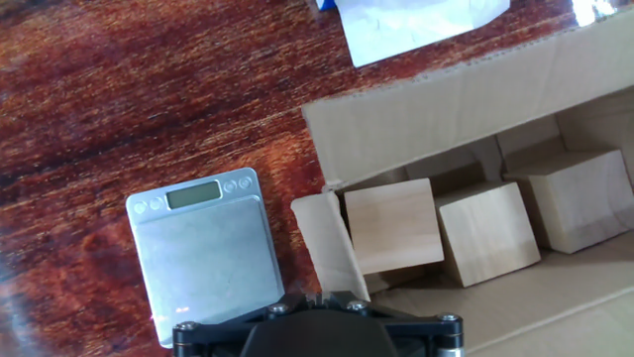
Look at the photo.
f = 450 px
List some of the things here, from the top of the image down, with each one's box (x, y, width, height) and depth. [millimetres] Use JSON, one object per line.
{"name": "cardboard box", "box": [292, 9, 342, 348], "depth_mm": 251}
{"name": "wooden block", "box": [496, 115, 70, 57], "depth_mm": 379}
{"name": "wooden block", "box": [405, 136, 97, 59], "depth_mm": 379}
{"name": "wooden block", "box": [505, 151, 129, 102], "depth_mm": 318}
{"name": "silver digital scale", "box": [126, 168, 158, 180], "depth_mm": 358}
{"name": "wooden block", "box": [345, 179, 99, 96], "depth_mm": 311}
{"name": "wooden block", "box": [436, 182, 104, 105], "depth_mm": 320}

